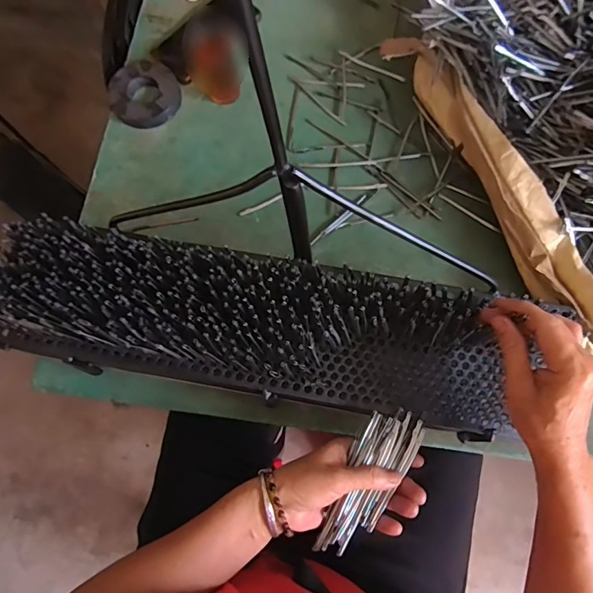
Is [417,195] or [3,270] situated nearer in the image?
[3,270]

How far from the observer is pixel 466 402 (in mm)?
403

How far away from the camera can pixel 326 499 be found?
35.2cm

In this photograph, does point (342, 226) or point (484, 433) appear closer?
point (484, 433)

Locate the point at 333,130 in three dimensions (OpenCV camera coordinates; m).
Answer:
(0.053, -0.228, 0.607)

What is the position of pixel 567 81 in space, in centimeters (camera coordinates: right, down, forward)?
(31.5, -24.7, 49.1)

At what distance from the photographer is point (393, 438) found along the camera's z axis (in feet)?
1.270

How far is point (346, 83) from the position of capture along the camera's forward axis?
2.053 ft

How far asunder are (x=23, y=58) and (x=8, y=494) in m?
1.305

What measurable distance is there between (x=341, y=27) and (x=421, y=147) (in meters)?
0.229

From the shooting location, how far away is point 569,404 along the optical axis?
0.950 ft

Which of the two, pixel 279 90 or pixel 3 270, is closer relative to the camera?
pixel 3 270

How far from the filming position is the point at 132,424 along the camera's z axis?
3.685 ft

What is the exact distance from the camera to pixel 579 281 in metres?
0.443

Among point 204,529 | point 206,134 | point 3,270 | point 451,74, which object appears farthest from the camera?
point 206,134

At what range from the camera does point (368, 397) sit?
1.349ft

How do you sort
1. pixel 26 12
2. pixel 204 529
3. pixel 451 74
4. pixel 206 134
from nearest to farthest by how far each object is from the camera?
pixel 204 529, pixel 451 74, pixel 206 134, pixel 26 12

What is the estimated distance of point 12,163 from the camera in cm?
136.6

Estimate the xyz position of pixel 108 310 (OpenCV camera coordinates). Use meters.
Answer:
(-0.177, 0.016, 0.417)

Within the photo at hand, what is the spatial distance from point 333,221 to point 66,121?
1462 mm

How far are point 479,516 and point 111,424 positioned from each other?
97.6 centimetres

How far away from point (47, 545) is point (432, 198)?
3.803ft

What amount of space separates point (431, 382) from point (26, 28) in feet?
5.408
